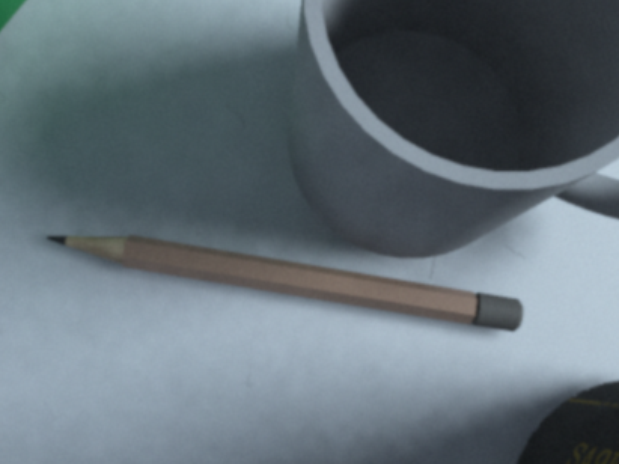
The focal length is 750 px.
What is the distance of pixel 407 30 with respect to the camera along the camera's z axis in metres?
0.214

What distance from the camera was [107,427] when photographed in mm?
195

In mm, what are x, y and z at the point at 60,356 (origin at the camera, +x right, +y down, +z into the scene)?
(-66, 33, 197)

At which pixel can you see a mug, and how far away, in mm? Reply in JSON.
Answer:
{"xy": [499, 56], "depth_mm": 206}

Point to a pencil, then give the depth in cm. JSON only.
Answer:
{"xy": [303, 280], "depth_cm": 19.6}

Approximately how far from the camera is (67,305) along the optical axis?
0.200m

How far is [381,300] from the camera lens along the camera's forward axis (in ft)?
0.646

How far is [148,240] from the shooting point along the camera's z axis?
0.198 meters

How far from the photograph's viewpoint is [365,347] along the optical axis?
0.665ft

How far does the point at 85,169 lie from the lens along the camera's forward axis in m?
0.206

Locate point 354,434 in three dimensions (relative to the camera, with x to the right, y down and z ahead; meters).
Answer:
(0.012, 0.054, 0.199)

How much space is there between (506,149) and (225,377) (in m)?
0.100

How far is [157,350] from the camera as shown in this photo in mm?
199
